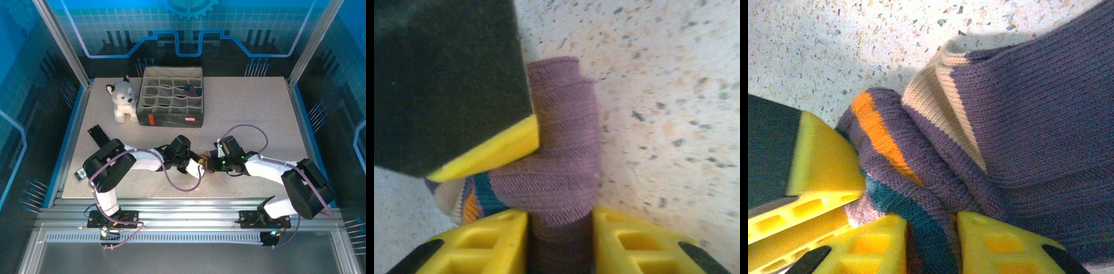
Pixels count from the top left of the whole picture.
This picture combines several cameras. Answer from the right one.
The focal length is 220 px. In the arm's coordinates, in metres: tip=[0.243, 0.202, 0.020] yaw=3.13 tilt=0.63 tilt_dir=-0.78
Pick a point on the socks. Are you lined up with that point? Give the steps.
Socks: pixel (1022, 114)
Where the gripper would land if it went straight down: (934, 222)
Gap right in the picture ~ 0.033 m
Gap up in the picture ~ 0.044 m
Picture right, in the arm's axes = (cos(yaw), sin(yaw)) = (cos(3.13), sin(3.13)) = (-1.000, 0.012)
Picture up, in the arm's axes = (-sin(yaw), cos(yaw)) = (-0.012, -1.000)
Move = gap right * picture right + gap up * picture up = 0.033 * (-1.000, 0.012) + 0.044 * (-0.012, -1.000) = (-0.034, -0.044) m
Target = tip + move = (0.243, 0.202) + (-0.034, -0.044) = (0.209, 0.158) m
Length of the move = sqrt((-0.034)**2 + (-0.044)**2) = 0.056 m
Lined up (within 0.02 m)? 0.056 >= 0.02, so no
